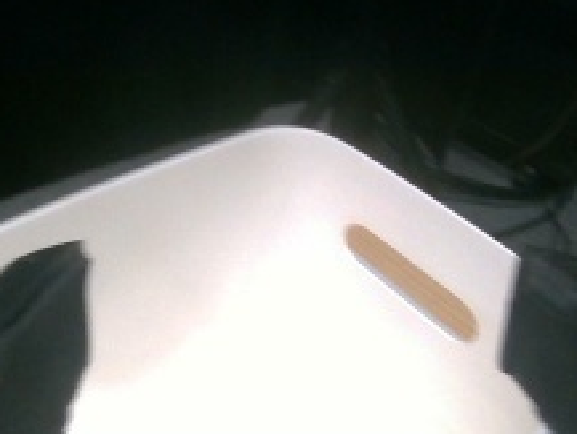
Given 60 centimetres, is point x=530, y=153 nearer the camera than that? no
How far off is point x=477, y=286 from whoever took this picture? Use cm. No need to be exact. 26 centimetres
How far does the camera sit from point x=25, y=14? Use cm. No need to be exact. 100 centimetres
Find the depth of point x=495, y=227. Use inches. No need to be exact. 60 inches
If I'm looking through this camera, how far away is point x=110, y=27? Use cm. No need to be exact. 111 centimetres
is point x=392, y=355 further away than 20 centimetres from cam yes
